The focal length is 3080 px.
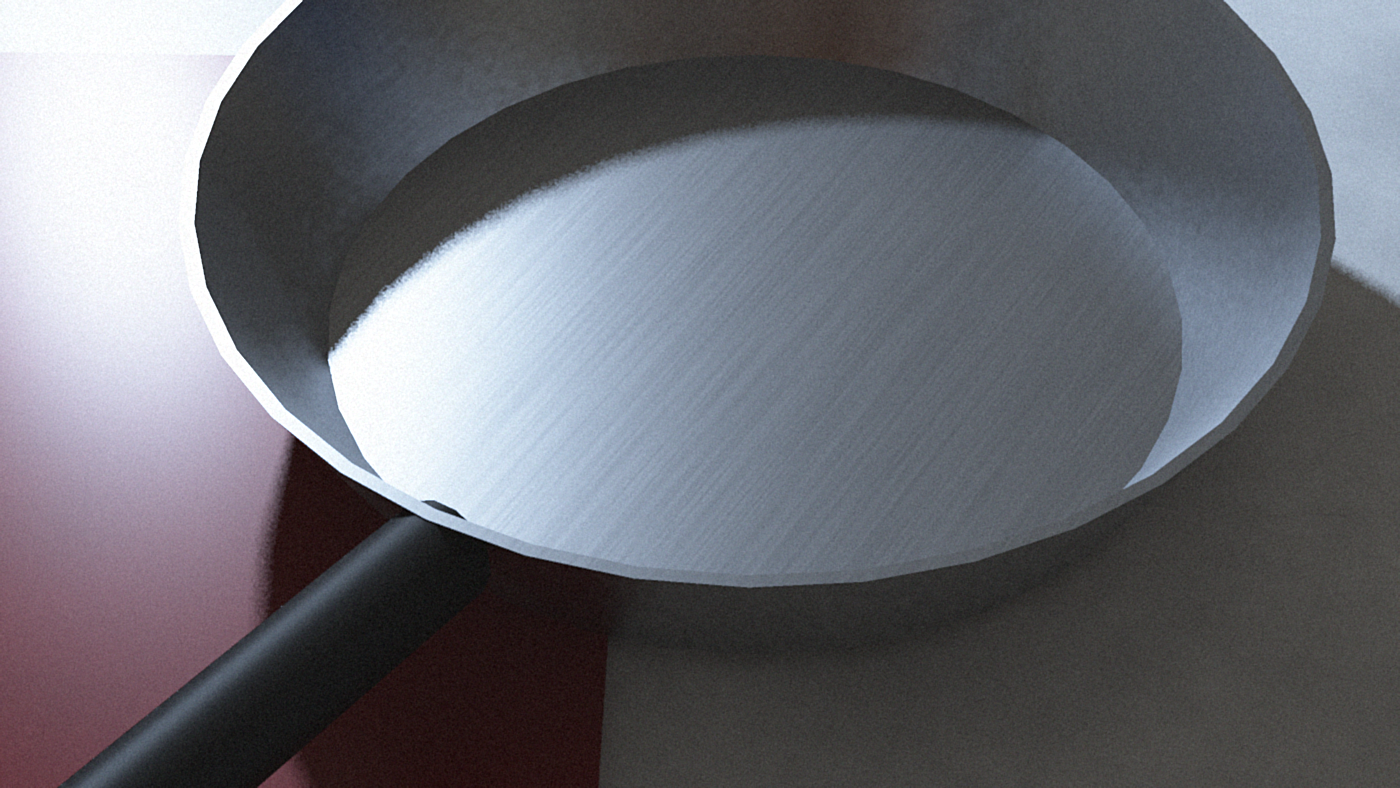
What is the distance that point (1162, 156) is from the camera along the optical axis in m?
0.69

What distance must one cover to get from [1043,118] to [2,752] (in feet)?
0.93

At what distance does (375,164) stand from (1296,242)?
8.20 inches

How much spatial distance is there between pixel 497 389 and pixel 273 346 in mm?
50

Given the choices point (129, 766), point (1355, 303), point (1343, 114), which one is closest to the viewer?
point (129, 766)

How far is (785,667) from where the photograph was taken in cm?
60.7

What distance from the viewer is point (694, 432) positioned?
0.65 meters

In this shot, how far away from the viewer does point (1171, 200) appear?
68.8 centimetres

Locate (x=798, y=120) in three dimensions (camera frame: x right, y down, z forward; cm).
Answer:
(2.3, -6.4, 72.2)

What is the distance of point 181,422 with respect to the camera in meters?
0.66

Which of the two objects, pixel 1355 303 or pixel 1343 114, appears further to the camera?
pixel 1343 114

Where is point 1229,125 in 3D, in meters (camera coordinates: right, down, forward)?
(0.116, -0.059, 0.676)

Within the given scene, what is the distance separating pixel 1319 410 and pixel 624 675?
0.17 meters

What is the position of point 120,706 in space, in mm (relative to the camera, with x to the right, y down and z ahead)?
(-112, 61, 597)

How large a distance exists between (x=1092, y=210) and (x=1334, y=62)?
9.1 centimetres

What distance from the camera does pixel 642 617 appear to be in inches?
23.13

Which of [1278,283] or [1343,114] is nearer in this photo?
[1278,283]

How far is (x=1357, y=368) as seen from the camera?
669 mm

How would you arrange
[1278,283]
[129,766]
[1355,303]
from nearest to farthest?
[129,766], [1278,283], [1355,303]

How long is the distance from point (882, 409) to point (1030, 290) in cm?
5.1

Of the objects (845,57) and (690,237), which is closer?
(690,237)

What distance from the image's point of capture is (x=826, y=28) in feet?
2.42

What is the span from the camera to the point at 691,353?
66.4cm
